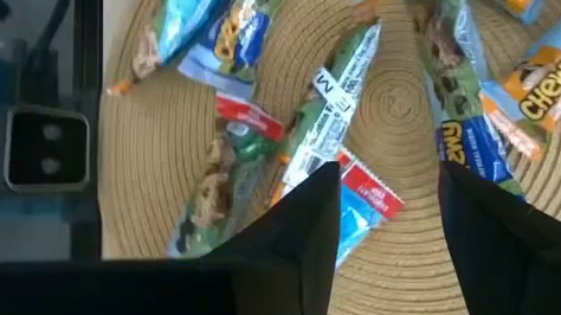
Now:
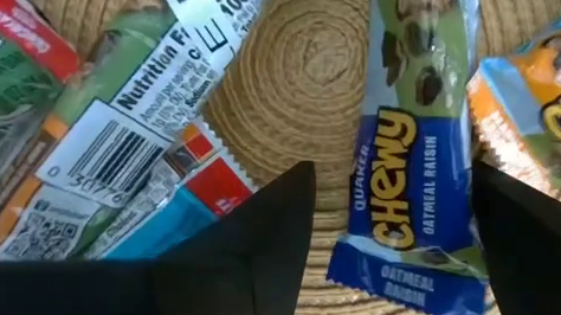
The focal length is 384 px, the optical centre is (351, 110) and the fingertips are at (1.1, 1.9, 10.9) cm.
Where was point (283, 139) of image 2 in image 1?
[385, 151]
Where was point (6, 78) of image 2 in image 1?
[254, 143]
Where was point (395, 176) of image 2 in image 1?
[459, 154]
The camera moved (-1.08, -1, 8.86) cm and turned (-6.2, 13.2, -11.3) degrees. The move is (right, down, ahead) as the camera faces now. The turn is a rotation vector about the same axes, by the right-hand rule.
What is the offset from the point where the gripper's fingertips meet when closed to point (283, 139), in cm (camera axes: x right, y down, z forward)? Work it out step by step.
Match in image 1: (385, 151)
Lens distortion: small
With the camera's turn undone = (385, 151) rotated by (6.2, -13.2, 11.3) degrees = (292, 107)
Disparity in y = 107 − 139 = -32 px
Pixels from centre = 107 − 110 = -3 px
Depth = (focal length × move down − pixels from centre × move ahead) ÷ disparity = (384 × (-1) − (-3) × 8.86) ÷ (-32) = (-384 − (-26.58)) ÷ (-32) = -357.42 ÷ (-32) = 11.2 cm
Right of the camera = (x − centre x) × depth ÷ focal length = (283 − 351) × 11.2 ÷ 384 = -2.0 cm
Down from the camera = (y − centre y) × depth ÷ focal length = (139 − 110) × 11.2 ÷ 384 = 0.8 cm
From the fingertips = (right, down, depth) − fingertips = (-2.0, 0.8, 11.2) − (1.1, 1.9, 10.9) = (-3.1, -1.1, 0.3) cm
Would the fingertips close on that exact spot? maybe
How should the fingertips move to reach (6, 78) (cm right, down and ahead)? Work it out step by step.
Match in image 1: (254, 143)
Lens distortion: small
With the camera's turn undone = (254, 143) rotated by (6.2, -13.2, 11.3) degrees = (152, 72)
Disparity in x = 152 − 6 = 146 px
Pixels from centre = 152 − 351 = -199 px
Depth = (focal length × move right − pixels from centre × move ahead) ÷ disparity = (384 × (-1.08) − (-199) × 8.86) ÷ 146 = (-414.72 − (-1763.14)) ÷ 146 = 1348.42 ÷ 146 = 9.2 cm
Right of the camera = (x − centre x) × depth ÷ focal length = (6 − 351) × 9.2 ÷ 384 = -8.3 cm
Down from the camera = (y − centre y) × depth ÷ focal length = (78 − 110) × 9.2 ÷ 384 = -0.8 cm
From the fingertips = (right, down, depth) − fingertips = (-8.3, -0.8, 9.2) − (1.1, 1.9, 10.9) = (-9.4, -2.7, -1.7) cm
Would the fingertips close on that exact spot? no
